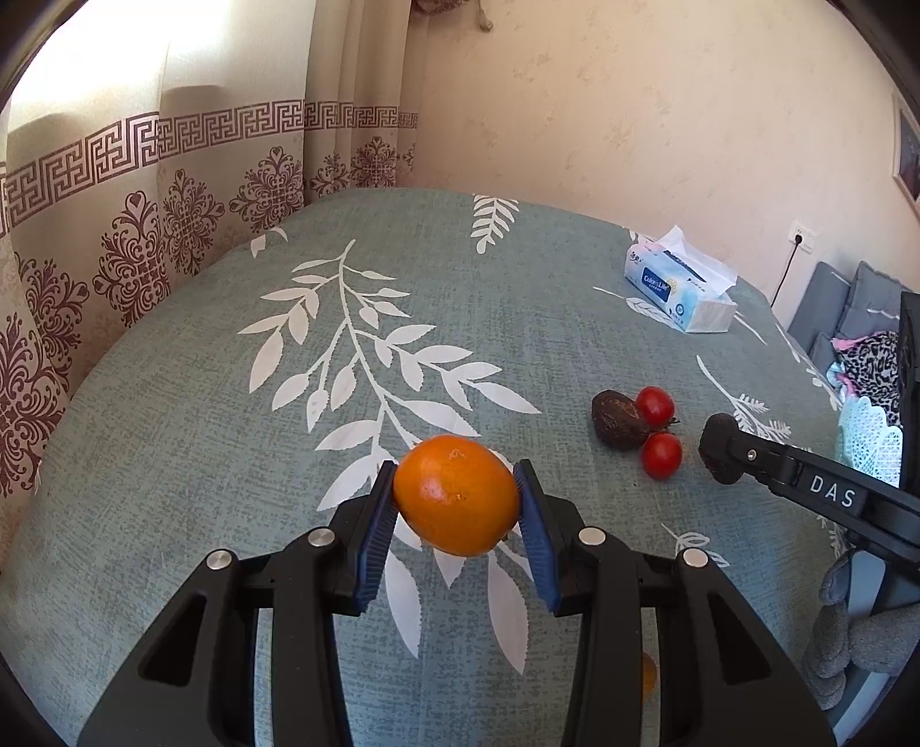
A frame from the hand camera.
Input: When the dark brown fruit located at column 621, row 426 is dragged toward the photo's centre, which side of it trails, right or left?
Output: right
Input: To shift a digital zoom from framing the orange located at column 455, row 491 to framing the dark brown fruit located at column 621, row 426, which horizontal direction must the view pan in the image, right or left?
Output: right
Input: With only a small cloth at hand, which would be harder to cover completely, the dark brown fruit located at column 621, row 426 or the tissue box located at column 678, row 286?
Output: the tissue box
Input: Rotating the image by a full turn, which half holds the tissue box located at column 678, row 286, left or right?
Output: right
